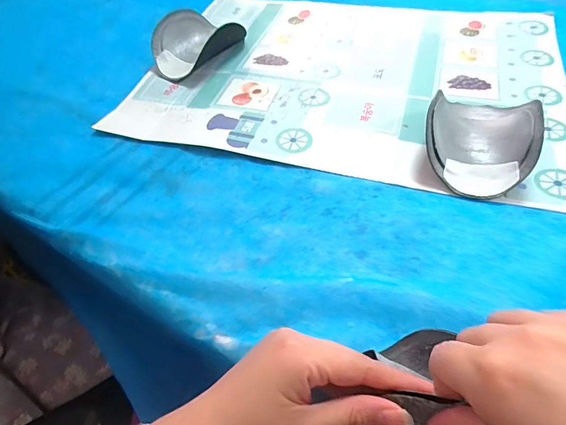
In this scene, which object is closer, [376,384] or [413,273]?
[376,384]

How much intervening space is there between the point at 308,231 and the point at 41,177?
1.007 ft

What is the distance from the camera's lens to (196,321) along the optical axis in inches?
11.71

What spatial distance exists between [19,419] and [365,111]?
22.97 inches

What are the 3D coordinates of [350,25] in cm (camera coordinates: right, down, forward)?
(10.5, -28.8, 58.8)

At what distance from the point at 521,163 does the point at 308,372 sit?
0.279 metres

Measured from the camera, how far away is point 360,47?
0.542 meters

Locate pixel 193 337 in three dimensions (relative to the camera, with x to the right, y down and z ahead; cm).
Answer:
(-6.9, 9.7, 29.4)

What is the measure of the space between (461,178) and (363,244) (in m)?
0.121

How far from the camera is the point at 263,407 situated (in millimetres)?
201

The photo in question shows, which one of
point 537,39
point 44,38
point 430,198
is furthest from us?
point 44,38

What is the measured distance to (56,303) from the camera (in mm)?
576

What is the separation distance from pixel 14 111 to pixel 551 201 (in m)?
0.615

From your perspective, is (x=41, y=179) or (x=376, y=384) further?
(x=41, y=179)

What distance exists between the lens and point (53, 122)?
473 millimetres

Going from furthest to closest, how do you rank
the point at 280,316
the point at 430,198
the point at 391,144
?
the point at 391,144 → the point at 430,198 → the point at 280,316

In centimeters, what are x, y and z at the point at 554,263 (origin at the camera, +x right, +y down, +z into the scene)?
(21.7, 4.1, 30.5)

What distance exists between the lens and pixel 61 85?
529mm

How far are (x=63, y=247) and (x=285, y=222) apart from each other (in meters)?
0.218

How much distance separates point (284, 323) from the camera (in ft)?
0.960

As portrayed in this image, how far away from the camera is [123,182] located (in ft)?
1.338

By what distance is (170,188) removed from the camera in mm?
398
